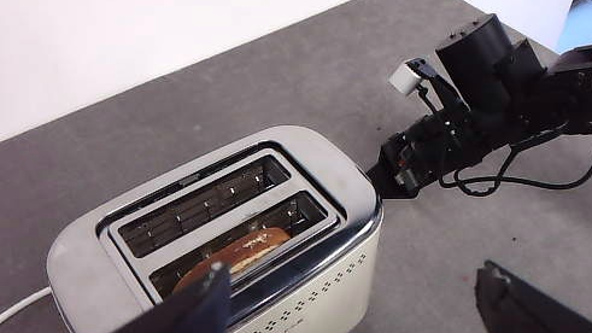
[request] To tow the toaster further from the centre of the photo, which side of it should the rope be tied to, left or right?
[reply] left
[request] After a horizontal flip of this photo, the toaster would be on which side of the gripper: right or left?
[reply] right
